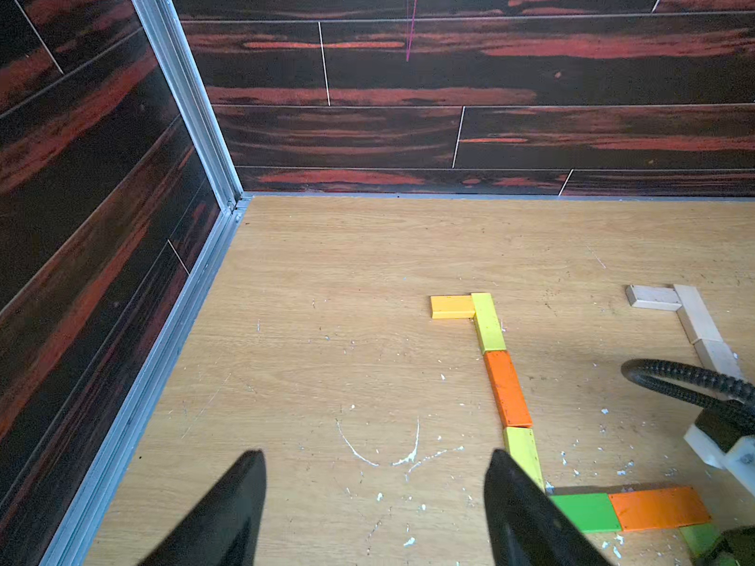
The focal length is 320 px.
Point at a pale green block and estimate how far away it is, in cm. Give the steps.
Location: (487, 319)
Opposite edges: (481, 293), (493, 350)
Size in the image = sqrt((493 - 481)**2 + (350 - 293)**2) = 58 px
Physical size ~ 8.1 cm
Depth = focal length * physical size / size in the image = 320 * 8.1 / 58 = 44.7 cm
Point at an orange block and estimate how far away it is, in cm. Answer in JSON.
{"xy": [503, 376], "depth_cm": 38.9}
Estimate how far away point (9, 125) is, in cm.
28.6
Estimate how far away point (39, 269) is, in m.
0.322
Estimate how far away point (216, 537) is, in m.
0.067
